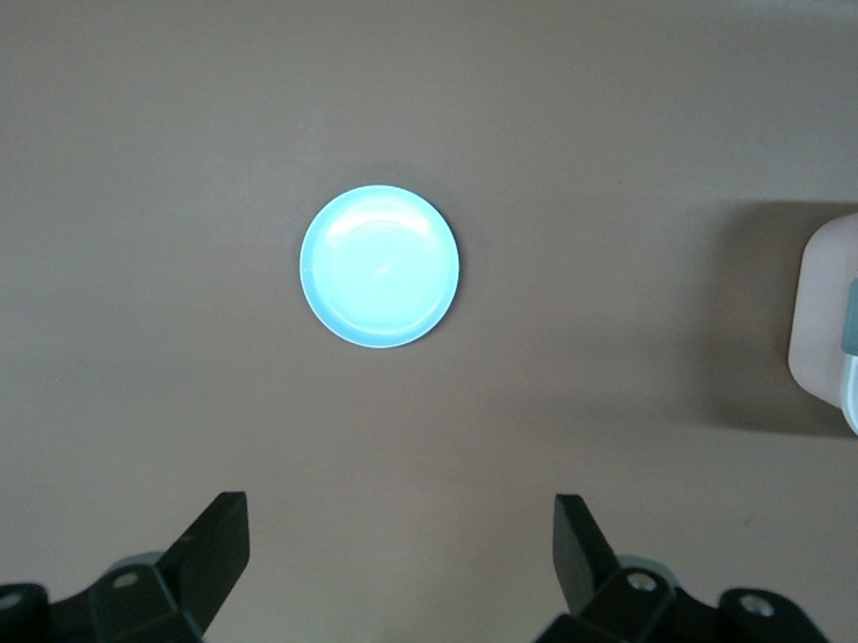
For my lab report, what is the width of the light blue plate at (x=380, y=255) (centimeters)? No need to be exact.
18 centimeters

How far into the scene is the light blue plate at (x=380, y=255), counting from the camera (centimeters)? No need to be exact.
60 centimeters

